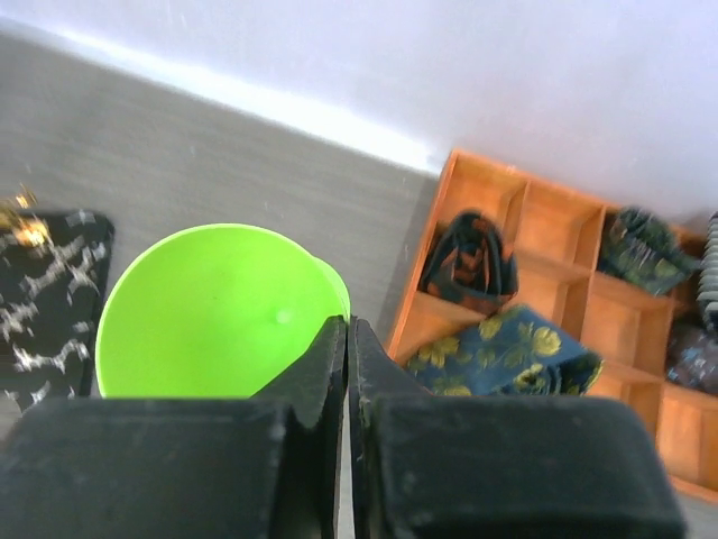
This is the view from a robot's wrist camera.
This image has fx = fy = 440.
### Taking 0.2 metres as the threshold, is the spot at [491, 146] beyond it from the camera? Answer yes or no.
Yes.

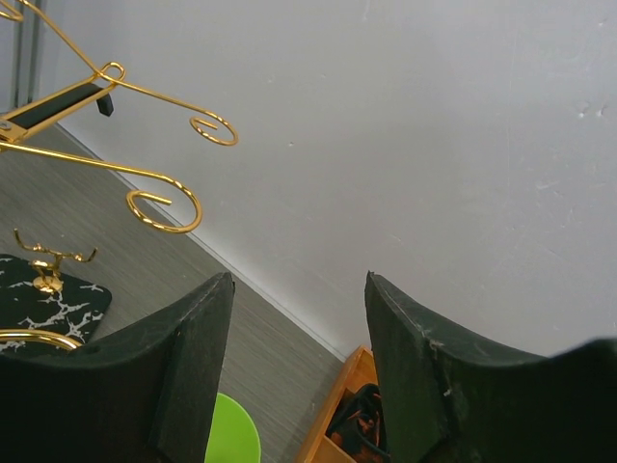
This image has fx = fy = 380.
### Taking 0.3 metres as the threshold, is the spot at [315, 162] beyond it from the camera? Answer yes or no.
Yes.

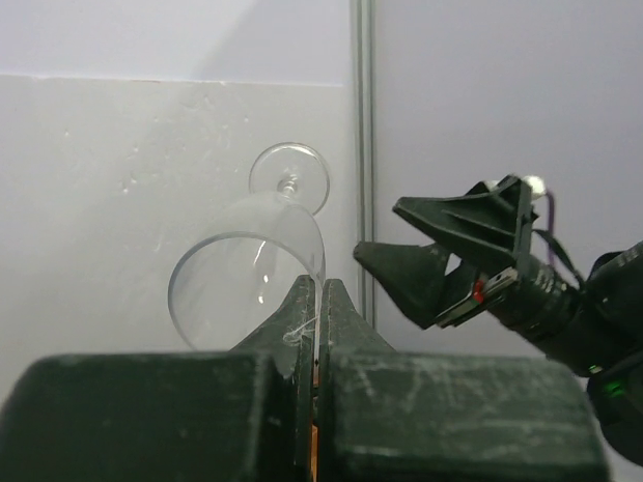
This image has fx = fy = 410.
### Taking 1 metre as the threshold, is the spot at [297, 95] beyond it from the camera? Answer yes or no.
No.

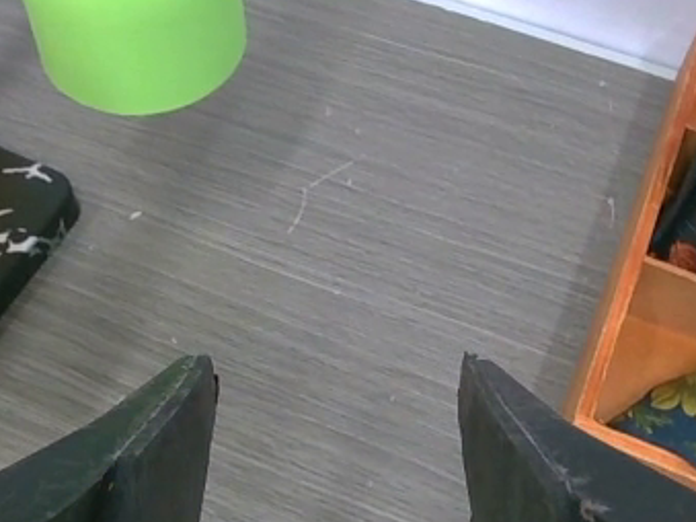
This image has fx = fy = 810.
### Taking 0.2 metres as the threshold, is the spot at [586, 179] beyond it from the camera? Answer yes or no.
Yes.

